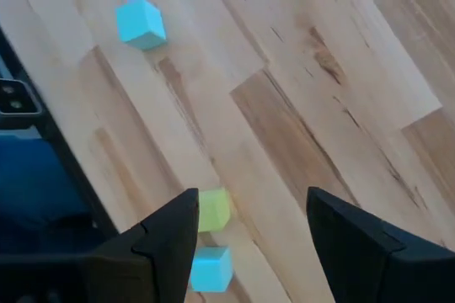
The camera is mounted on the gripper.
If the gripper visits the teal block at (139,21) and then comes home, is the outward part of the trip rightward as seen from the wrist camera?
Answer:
No
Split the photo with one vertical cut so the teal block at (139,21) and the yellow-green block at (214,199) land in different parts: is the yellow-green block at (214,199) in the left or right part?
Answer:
Right
